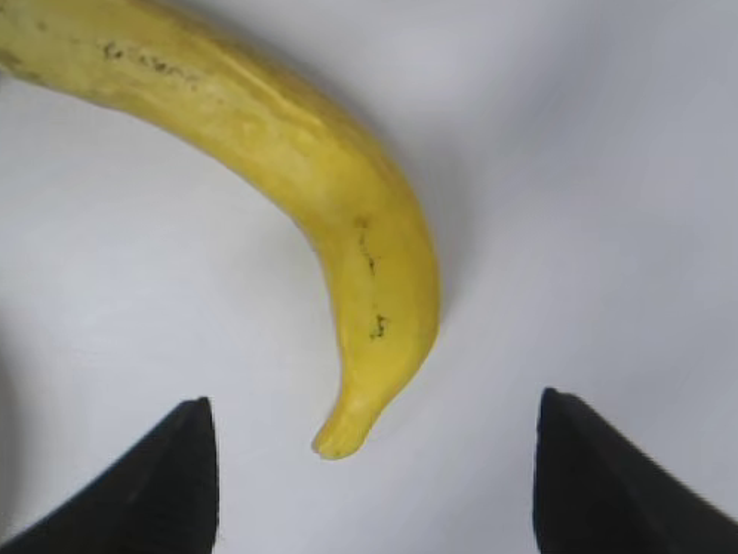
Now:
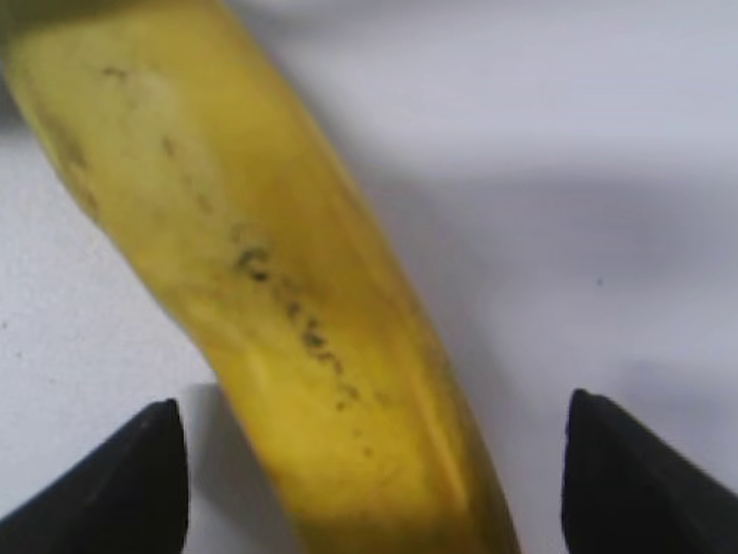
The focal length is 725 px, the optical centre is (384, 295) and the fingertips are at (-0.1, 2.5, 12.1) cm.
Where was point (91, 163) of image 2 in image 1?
[20, 58]
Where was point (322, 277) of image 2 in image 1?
[143, 36]
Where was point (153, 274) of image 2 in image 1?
[79, 89]
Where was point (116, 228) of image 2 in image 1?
[51, 80]
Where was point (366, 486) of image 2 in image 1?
[231, 116]
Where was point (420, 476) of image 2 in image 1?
[251, 95]
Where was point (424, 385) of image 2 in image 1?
[225, 55]
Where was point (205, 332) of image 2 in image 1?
[117, 98]
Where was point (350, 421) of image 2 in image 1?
[203, 92]
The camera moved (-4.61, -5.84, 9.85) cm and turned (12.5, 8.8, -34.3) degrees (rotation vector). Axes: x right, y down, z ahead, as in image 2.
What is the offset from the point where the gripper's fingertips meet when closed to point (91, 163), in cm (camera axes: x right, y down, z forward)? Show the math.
Same point in image 1: (20, 58)
Lens distortion: small
With the camera's turn undone = (20, 58) rotated by (-12.5, -8.8, 34.3) degrees = (68, 13)
Parallax in y = 13 - 163 = -150 px
Pixels from centre = 13 - 295 = -282 px
Depth = (focal length · move down - pixels from centre · move ahead) / parallax = (725 · (-5.84) - (-282) · 9.85) / (-150) = (-4234 - (-2777.7)) / (-150) = -1456.3 / (-150) = 9.7 cm
Right of the camera = (x - centre x) · depth / focal length = (91 - 384) · 9.7 / 725 = -3.9 cm
Down from the camera = (y - centre y) · depth / focal length = (163 - 295) · 9.7 / 725 = -1.8 cm
Offset = (right, down, depth) - fingertips = (-3.9, -1.8, 9.7) - (-0.1, 2.5, 12.1) = (-3.8, -4.3, -2.4) cm
Between the fingers? no
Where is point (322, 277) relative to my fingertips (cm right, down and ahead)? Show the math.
Same point in image 1: (143, 36)
Lens distortion: small
With the camera's turn undone = (143, 36) rotated by (-12.5, -8.8, 34.3) degrees = (184, 70)
Parallax in y = 70 - 277 = -207 px
Pixels from centre = 70 - 295 = -225 px
Depth = (focal length · move down - pixels from centre · move ahead) / parallax = (725 · (-5.84) - (-225) · 9.85) / (-207) = (-4234 - (-2216.25)) / (-207) = -2017.75 / (-207) = 9.7 cm
Right of the camera = (x - centre x) · depth / focal length = (322 - 384) · 9.7 / 725 = -0.8 cm
Down from the camera = (y - centre y) · depth / focal length = (277 - 295) · 9.7 / 725 = -0.2 cm
Offset = (right, down, depth) - fingertips = (-0.8, -0.2, 9.7) - (-0.1, 2.5, 12.1) = (-0.7, -2.7, -2.4) cm
Between the fingers? no
